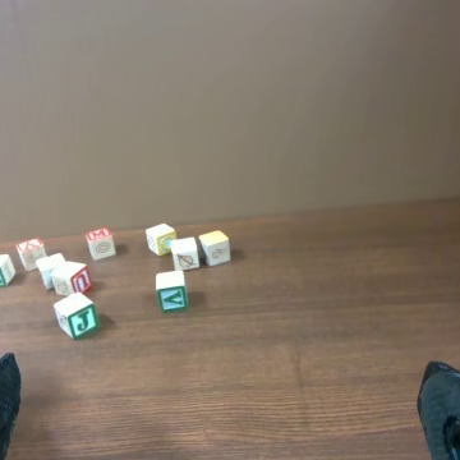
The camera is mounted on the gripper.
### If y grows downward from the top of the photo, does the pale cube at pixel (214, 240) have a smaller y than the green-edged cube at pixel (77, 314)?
Yes.

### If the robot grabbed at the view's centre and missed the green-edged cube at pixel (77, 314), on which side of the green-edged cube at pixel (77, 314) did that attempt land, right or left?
Right.

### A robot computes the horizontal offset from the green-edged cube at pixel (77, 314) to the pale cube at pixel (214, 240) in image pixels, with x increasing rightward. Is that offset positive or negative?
Positive.

